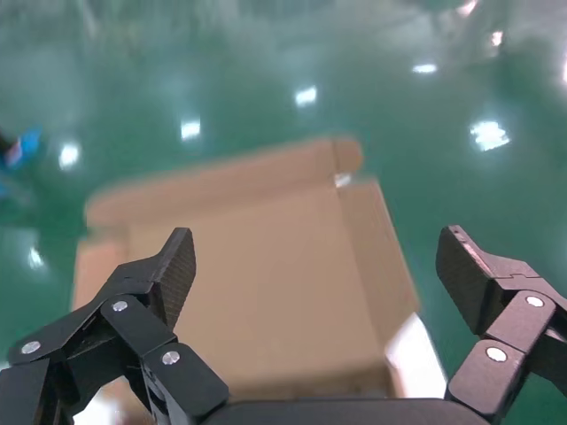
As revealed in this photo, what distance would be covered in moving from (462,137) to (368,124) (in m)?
0.35

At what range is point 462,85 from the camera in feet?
5.09

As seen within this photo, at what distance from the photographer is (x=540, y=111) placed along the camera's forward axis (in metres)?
1.39

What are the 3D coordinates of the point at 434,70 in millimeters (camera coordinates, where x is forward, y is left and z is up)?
(1627, -645, 605)

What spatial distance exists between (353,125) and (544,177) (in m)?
0.68

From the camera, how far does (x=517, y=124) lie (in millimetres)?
1369

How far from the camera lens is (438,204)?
1.23m

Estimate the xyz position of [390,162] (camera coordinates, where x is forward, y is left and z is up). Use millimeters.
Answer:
(1365, -381, 177)

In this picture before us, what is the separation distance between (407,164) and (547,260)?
523 mm

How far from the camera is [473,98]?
4.905 ft

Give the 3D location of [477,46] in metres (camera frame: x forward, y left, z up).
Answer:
(1.679, -0.857, 0.734)

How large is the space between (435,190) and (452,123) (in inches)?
13.35

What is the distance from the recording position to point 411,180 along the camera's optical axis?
131.0cm

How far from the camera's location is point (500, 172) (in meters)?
1.26

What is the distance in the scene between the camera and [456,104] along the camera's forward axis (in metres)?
1.50

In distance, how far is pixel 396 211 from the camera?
124.1cm
